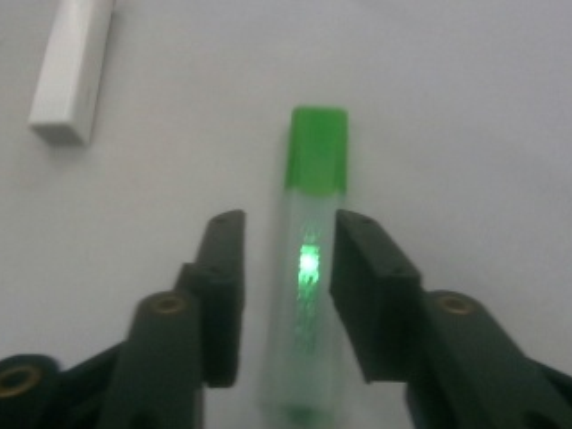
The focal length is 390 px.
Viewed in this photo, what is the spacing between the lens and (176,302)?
2.75 inches

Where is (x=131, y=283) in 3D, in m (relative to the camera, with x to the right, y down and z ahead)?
(-0.060, 0.027, 0.146)

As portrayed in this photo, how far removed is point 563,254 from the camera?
154mm

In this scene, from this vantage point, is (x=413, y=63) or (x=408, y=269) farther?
(x=413, y=63)

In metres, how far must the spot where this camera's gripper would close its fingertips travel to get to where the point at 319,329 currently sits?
0.05

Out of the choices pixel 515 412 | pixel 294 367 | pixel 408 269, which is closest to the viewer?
pixel 515 412

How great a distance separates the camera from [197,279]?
7.4cm

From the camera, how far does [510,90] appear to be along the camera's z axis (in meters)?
0.18

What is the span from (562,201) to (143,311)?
0.17m

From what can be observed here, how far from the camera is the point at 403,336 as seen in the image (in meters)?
0.08

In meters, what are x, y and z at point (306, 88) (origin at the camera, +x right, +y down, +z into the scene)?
(0.009, -0.059, 0.183)

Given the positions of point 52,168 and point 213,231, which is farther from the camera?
point 52,168

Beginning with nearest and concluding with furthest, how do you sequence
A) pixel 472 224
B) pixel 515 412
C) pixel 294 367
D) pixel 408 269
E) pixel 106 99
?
1. pixel 515 412
2. pixel 408 269
3. pixel 294 367
4. pixel 472 224
5. pixel 106 99

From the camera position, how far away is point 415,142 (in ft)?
0.57

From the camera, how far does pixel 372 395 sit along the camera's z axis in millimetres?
133

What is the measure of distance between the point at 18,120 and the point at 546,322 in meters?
0.24

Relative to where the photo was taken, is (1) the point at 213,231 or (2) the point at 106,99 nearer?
(1) the point at 213,231

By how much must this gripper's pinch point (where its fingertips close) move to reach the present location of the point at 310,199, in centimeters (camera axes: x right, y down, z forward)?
(1.0, -1.3, 4.3)

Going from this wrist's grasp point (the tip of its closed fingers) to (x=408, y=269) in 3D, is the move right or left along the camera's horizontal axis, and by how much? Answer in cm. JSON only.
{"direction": "right", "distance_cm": 2.3}

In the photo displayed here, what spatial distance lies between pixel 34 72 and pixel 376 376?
20.8cm

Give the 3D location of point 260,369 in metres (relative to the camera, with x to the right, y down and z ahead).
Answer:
(-0.009, 0.054, 0.136)

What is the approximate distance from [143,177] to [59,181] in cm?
3.8

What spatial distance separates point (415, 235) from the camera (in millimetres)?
156

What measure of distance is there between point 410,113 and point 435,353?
0.14 m

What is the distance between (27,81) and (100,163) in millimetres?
67

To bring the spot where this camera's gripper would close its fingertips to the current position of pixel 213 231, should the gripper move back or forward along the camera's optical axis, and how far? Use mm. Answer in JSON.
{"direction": "back", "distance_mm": 21}

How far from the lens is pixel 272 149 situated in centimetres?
17.0
